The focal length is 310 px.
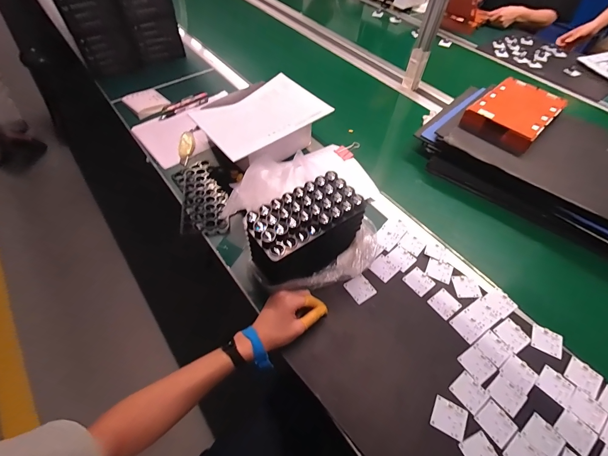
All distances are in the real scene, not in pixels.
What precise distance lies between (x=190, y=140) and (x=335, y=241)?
19.12 inches

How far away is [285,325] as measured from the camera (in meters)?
0.50

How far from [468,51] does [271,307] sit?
1288mm

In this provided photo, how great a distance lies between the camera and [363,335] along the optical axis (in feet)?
1.79

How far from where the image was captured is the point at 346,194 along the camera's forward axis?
1.789 feet

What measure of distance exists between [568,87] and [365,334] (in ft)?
4.00

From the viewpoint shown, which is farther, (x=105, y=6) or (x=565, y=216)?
(x=105, y=6)

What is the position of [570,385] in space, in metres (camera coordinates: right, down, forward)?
(0.422, 0.250, 0.498)

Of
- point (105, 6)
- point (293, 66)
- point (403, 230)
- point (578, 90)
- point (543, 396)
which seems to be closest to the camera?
point (543, 396)

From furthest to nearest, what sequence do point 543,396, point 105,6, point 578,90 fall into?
point 578,90 → point 105,6 → point 543,396

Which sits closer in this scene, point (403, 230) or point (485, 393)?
point (485, 393)

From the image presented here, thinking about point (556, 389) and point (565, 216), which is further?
point (565, 216)

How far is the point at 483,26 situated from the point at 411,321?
1405 millimetres

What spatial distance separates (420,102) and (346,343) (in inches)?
33.98

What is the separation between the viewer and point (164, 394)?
1.442ft

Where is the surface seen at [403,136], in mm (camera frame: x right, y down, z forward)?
(362, -334, 1145)

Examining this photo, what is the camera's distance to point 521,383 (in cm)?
50.0

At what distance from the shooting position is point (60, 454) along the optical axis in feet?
1.06

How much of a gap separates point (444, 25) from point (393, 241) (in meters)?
1.13

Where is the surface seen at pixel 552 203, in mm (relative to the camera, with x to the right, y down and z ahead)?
(539, -53, 682)

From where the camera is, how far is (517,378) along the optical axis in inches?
19.88

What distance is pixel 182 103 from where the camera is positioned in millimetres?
905

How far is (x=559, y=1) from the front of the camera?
4.387ft
